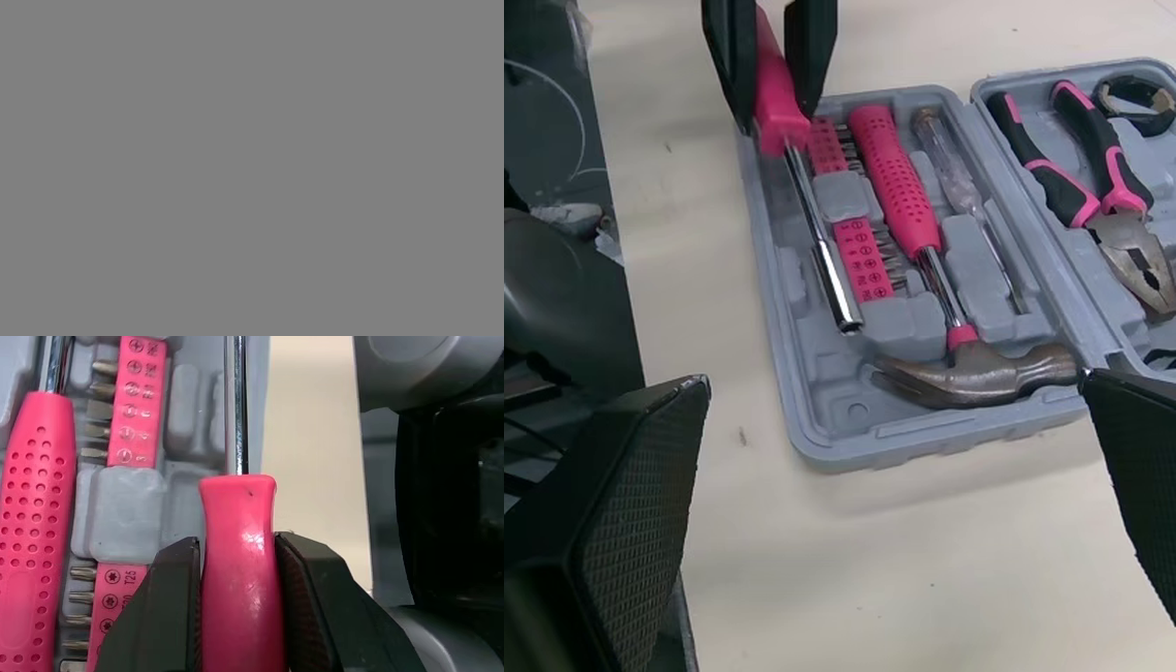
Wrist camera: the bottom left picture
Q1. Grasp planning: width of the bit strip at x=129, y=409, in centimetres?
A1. 1.6

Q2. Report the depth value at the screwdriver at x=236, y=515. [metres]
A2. 0.087

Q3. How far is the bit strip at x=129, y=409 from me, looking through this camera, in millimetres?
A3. 135

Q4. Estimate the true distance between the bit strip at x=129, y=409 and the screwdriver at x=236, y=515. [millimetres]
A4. 67

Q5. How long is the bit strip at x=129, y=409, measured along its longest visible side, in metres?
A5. 0.045

